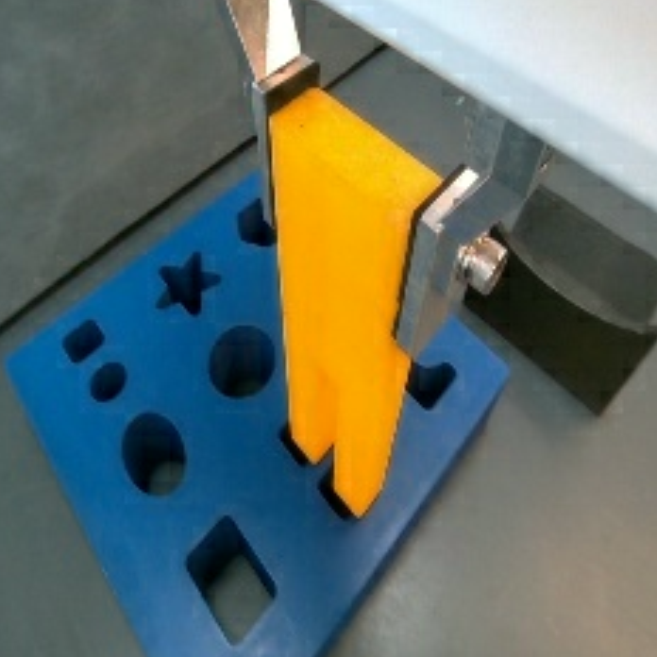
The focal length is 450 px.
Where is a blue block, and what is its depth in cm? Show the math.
Location: (171, 369)
Endpoints: (54, 324), (382, 561)
Apparent size = sqrt((382 - 54)^2 + (561 - 324)^2) = 405 px
Real size ≈ 23.5 cm
Depth = focal length * real size / apparent size = 450 * 23.5 / 405 = 26.1 cm
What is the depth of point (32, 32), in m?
0.350
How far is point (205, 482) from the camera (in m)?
0.241
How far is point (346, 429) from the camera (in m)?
0.189
